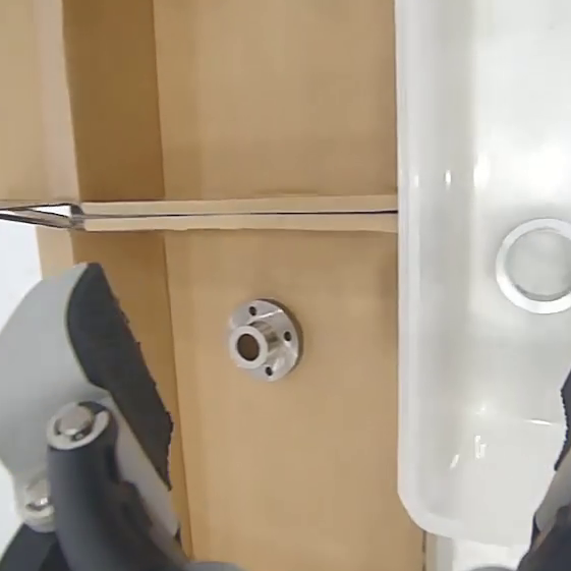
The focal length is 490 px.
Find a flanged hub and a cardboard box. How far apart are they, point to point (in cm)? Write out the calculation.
Flanged hub: at (261, 340), depth ≈ 30.8 cm
Cardboard box: at (267, 50), depth ≈ 30.0 cm
Offset in the image plane ≈ 18.1 cm
Depth offset = 30.8 - 30.0 = 0.8 cm
Total distance = sqrt(offset in the image plane^2 + depth offset^2) = sqrt(18.1^2 + 0.8^2) = 18.1 cm
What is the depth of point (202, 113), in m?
0.325
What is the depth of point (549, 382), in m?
0.265
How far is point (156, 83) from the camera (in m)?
0.338
